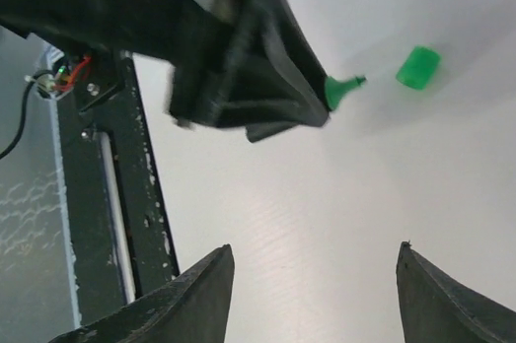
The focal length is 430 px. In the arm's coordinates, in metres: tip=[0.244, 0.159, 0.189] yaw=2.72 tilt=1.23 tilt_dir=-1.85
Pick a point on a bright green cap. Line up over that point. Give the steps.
Bright green cap: pixel (418, 67)
Going straight down, the gripper lands at: (408, 302)
Error right in the picture ~ 0.023 m
Error up in the picture ~ 0.183 m
Picture right, in the arm's axes = (cos(yaw), sin(yaw)) = (cos(2.72), sin(2.72)) = (-0.912, 0.409)
Picture up, in the arm's axes = (-sin(yaw), cos(yaw)) = (-0.409, -0.912)
Move = error right * picture right + error up * picture up = 0.023 * (-0.912, 0.409) + 0.183 * (-0.409, -0.912) = (-0.096, -0.157) m
Goal = tip + move = (0.244, 0.159) + (-0.096, -0.157) = (0.148, 0.002) m
Length of the move = sqrt((-0.096)**2 + (-0.157)**2) = 0.184 m
Already lined up (within 0.02 m)? 0.184 >= 0.02, so no
